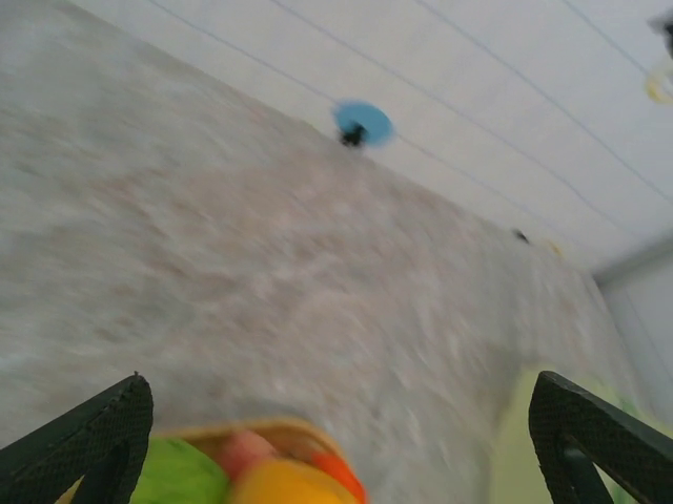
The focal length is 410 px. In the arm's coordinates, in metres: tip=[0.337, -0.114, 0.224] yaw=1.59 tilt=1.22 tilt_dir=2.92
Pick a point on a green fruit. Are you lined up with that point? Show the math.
Green fruit: pixel (179, 475)
Where the gripper would land if it went straight down: (169, 486)
Error right in the image ≈ 0.004 m
Error up in the image ≈ 0.006 m
Image right, in the arm's axes = (cos(yaw), sin(yaw)) = (cos(1.59), sin(1.59)) = (-0.019, 1.000)
Image up, in the arm's axes = (-sin(yaw), cos(yaw)) = (-1.000, -0.019)
Move = error right × image right + error up × image up = 0.004 × (-0.019, 1.000) + 0.006 × (-1.000, -0.019) = (-0.006, 0.004) m
Target = tip + move = (0.337, -0.114) + (-0.006, 0.004) = (0.331, -0.110) m
Length of the move = √((-0.006)² + 0.004²) = 0.007 m
Lined up (within 0.02 m)? 0.007 < 0.02, so yes
